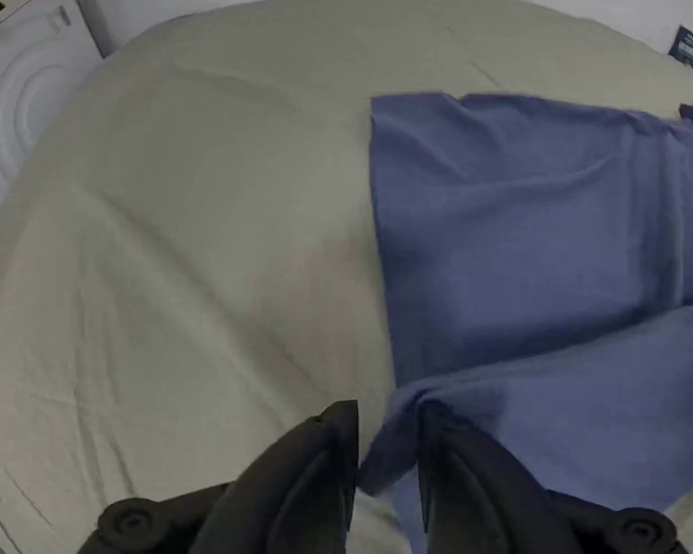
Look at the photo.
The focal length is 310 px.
[INFO] front-most of the point at (130, 197), the point at (284, 363): point at (284, 363)
[INFO] the point at (338, 162) compared to the point at (300, 294), nearer: point at (300, 294)
[INFO] the point at (604, 299) distance from the point at (300, 294) (millimetres): 197
[INFO] distance from camera to the point at (207, 476) (millimetres): 142
[INFO] direct distance the point at (338, 162)–the point at (334, 152) (millimetres): 13
[INFO] the point at (604, 299) camera range (millimetres): 158
[INFO] the point at (334, 152) distance to camera (millimetres): 230
